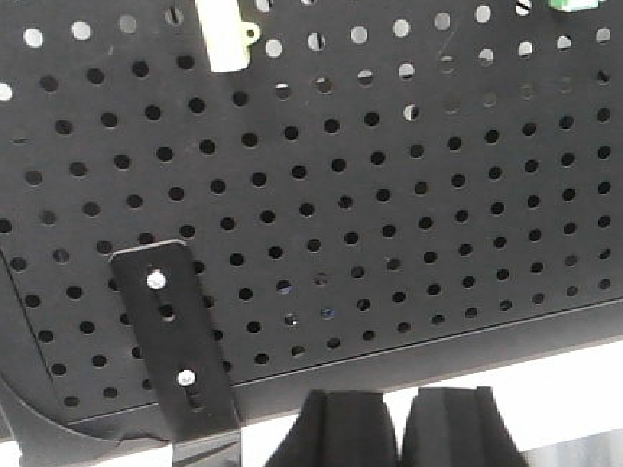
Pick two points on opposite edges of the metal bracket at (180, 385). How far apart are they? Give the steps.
Real span ≈ 3.0 cm
Edges: (155, 392), (226, 373)
Apparent span = √((226 - 155)² + (392 - 373)²) = 73 px
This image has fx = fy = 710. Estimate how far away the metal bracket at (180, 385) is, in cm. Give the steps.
Depth = focal length × real span / apparent span = 710 × 3.0 / 73 = 29.2 cm
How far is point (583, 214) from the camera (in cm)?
31.5
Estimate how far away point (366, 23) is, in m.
0.27
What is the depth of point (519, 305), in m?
0.33
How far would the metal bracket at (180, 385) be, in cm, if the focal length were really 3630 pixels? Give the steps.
Depth = focal length × real span / apparent span = 3630 × 3.0 / 73 = 149.2 cm
